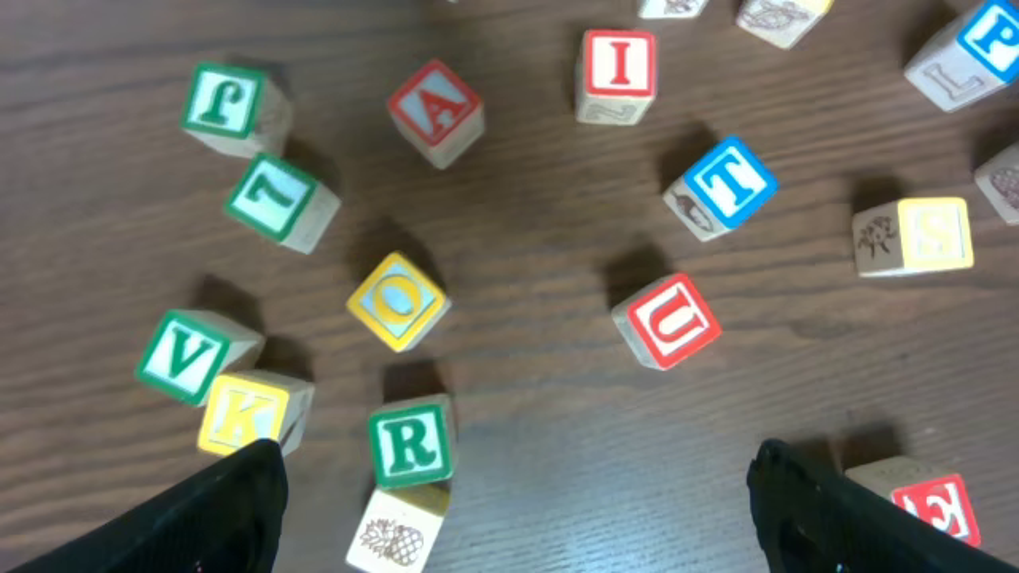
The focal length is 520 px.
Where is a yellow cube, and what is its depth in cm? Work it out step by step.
Pixel: (398, 301)
Edges: (370, 277), (428, 330)
Apparent size = sqrt((428 - 370)^2 + (330 - 277)^2) = 79 px
Physical size: about 3.2 cm
Distance = focal length * physical size / apparent size = 520 * 3.2 / 79 = 21.1 cm
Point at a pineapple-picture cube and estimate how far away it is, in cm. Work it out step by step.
Pixel: (405, 511)
Edges: (365, 514), (434, 543)
Apparent size = sqrt((434 - 365)^2 + (543 - 514)^2) = 75 px
Physical size: about 2.9 cm
Distance = focal length * physical size / apparent size = 520 * 2.9 / 75 = 20.1 cm
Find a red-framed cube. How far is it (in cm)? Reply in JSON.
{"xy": [437, 109], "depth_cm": 21.5}
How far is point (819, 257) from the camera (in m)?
0.244
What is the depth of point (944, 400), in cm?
24.0
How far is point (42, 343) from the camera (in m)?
0.231
